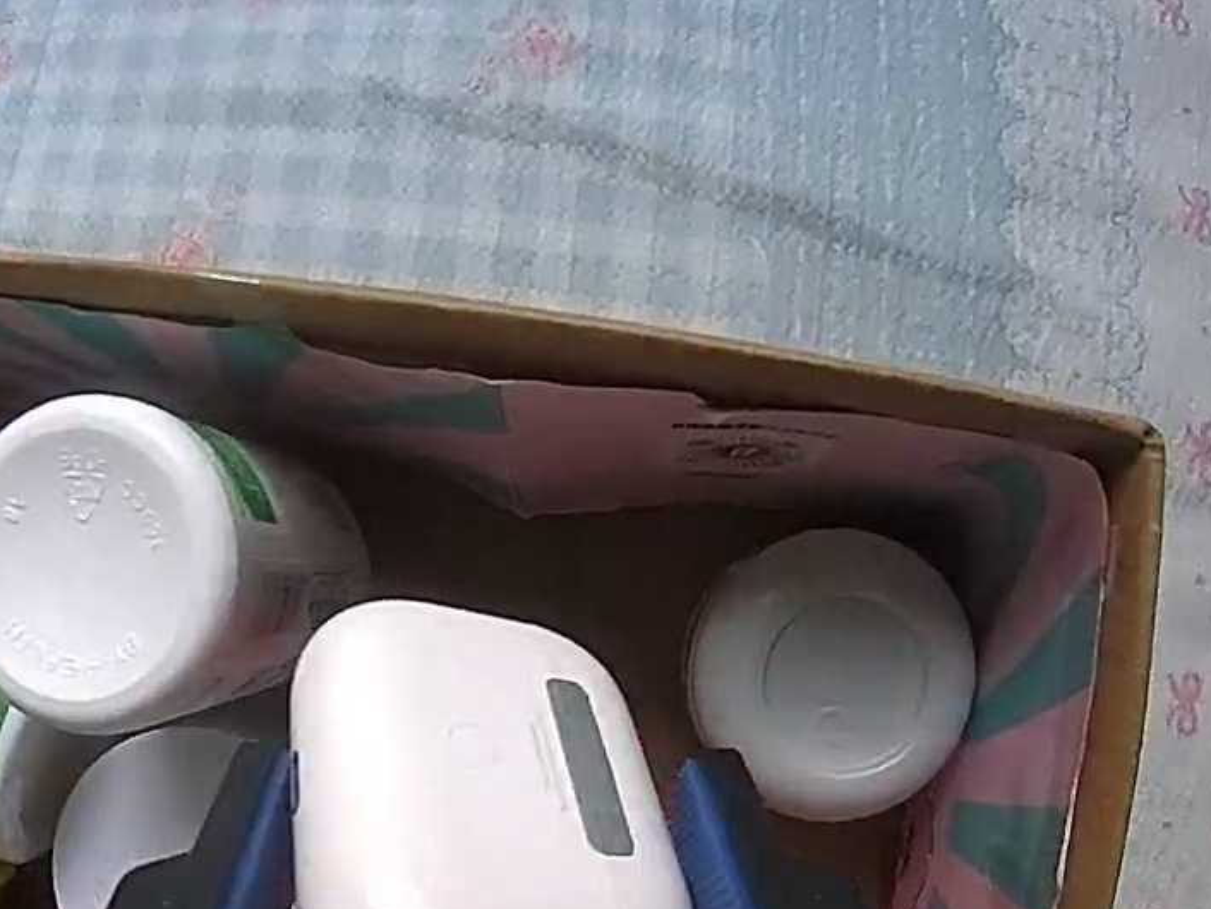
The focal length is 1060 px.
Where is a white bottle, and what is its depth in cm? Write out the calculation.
Location: (138, 568)
Edge pixels: (88, 735), (206, 427)
Size in pixels = √((206 - 88)² + (735 - 427)²) = 330 px
Real size ≈ 4.7 cm
Distance from the camera = focal length × real size / size in pixels = 1060 × 4.7 / 330 = 15.1 cm
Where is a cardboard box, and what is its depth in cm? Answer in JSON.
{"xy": [1120, 709], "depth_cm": 12.6}
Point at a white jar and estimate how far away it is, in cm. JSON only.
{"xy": [832, 680], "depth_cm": 18.1}
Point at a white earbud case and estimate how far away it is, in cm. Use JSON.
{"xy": [481, 825], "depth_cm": 10.3}
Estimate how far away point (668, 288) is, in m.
0.234
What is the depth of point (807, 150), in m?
0.229
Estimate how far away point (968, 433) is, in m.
0.139
